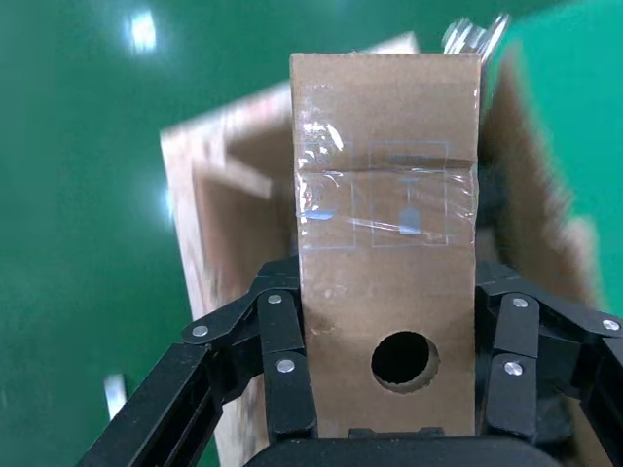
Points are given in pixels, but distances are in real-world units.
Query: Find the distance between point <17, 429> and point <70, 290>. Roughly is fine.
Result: 24 cm.
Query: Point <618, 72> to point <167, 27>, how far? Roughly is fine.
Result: 60 cm.
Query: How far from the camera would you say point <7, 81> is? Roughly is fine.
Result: 73 cm.
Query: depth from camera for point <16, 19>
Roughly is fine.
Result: 72 cm.
